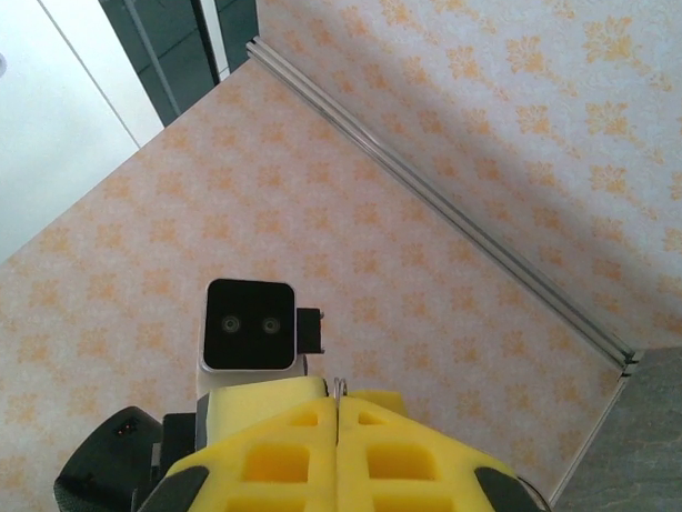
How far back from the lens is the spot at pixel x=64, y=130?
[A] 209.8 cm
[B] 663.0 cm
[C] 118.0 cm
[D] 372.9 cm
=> [A] 209.8 cm
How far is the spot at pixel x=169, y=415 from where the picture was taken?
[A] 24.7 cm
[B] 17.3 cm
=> [B] 17.3 cm
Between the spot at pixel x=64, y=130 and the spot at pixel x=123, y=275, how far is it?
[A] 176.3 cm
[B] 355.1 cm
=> [A] 176.3 cm
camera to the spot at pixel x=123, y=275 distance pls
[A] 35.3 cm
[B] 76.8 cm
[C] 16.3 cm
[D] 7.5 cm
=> [B] 76.8 cm
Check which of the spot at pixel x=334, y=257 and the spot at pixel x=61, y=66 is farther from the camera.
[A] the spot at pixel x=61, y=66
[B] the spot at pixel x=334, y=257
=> [A] the spot at pixel x=61, y=66
